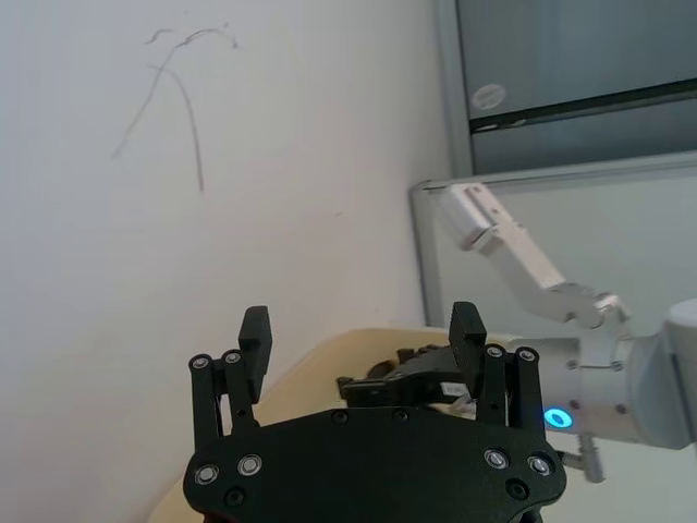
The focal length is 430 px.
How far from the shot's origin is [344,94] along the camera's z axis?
20.45 inches

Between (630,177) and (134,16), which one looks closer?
(134,16)

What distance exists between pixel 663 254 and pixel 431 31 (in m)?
0.541

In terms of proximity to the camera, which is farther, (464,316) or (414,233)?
(414,233)

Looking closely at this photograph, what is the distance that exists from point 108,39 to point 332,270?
33.2 centimetres

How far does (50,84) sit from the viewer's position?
23.6 cm

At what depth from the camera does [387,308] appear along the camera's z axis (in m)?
0.689

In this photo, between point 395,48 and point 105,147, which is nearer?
point 105,147

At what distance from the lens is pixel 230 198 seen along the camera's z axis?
366 millimetres

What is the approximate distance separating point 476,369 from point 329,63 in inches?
16.99

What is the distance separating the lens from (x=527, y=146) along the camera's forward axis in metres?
0.981

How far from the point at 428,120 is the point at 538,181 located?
0.778ft

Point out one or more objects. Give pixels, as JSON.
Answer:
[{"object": "roll", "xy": [381, 369]}]

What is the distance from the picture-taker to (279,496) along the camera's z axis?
99 millimetres

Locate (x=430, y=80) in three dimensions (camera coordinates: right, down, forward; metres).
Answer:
(0.155, -0.341, 0.795)

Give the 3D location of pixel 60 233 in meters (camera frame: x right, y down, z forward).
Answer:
(-0.170, -0.017, 0.252)

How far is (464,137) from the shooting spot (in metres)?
0.974

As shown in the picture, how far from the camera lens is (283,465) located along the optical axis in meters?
0.106
